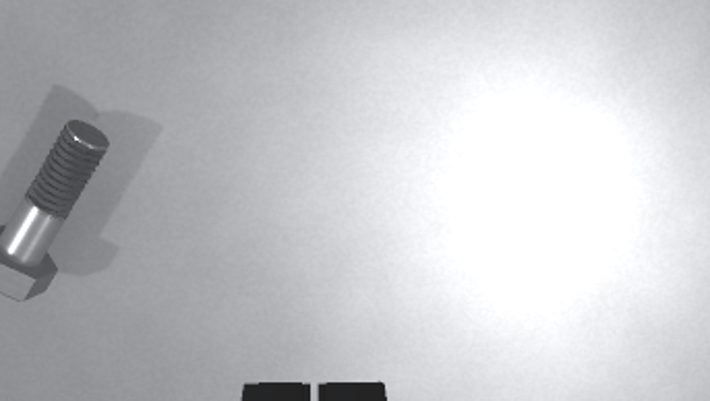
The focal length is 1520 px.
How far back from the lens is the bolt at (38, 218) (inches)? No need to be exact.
Estimated at 10 in.
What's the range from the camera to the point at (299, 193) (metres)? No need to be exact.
It's about 0.26 m away.
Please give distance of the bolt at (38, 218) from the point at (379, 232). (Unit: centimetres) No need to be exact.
Close to 6 cm.
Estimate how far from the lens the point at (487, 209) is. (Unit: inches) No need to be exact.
About 10 in.
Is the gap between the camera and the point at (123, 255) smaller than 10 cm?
No.
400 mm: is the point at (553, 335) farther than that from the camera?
No.
